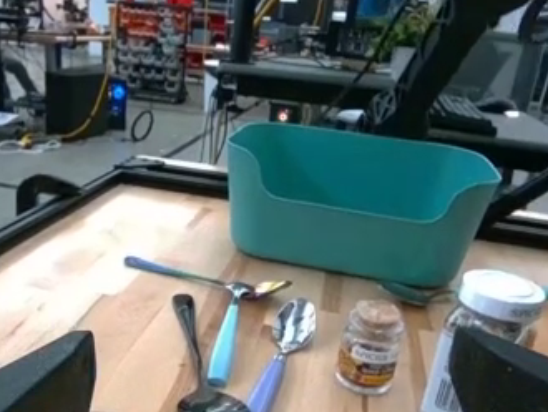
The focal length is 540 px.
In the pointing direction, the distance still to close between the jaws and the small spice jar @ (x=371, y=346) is 0.222m.
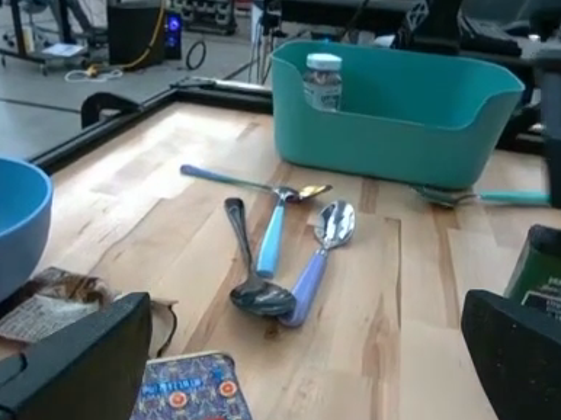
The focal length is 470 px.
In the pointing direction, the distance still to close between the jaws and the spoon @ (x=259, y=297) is 0.185m.
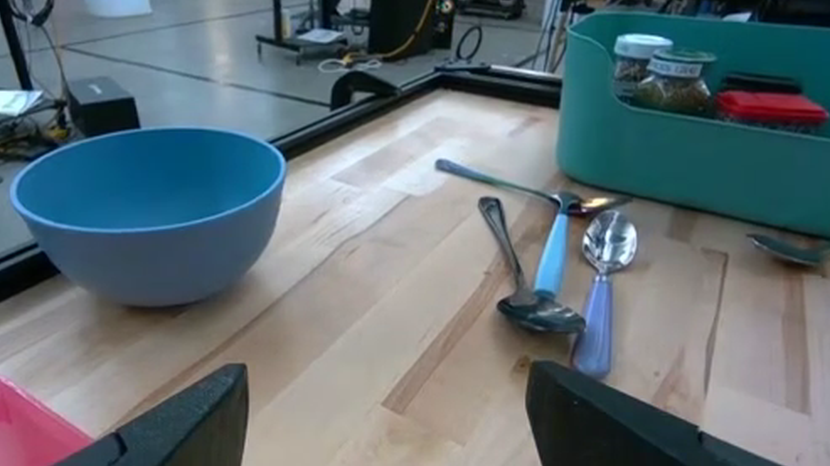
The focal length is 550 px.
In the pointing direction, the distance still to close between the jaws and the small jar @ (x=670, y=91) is 0.354m.
